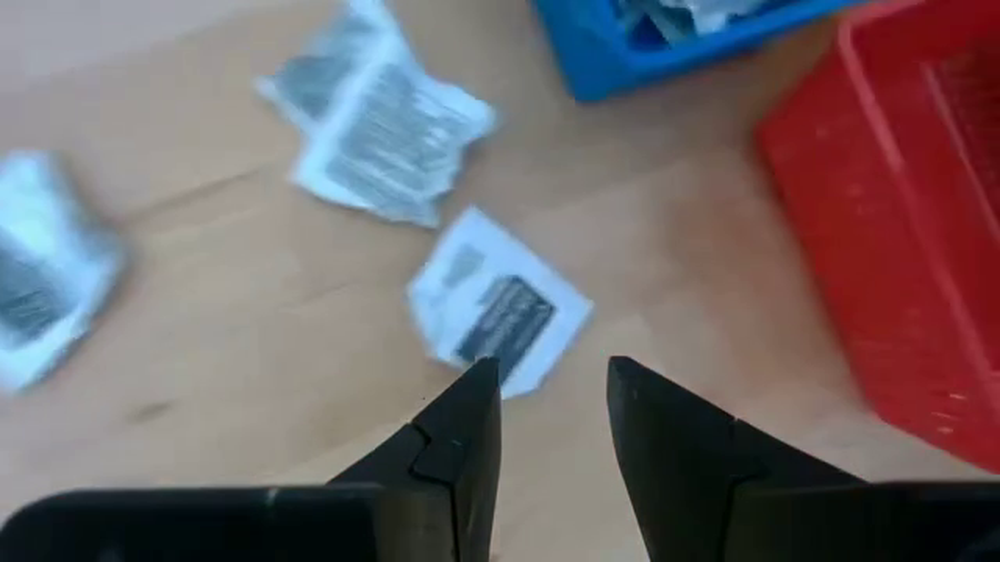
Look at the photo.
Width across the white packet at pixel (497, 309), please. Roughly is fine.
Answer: 6 centimeters
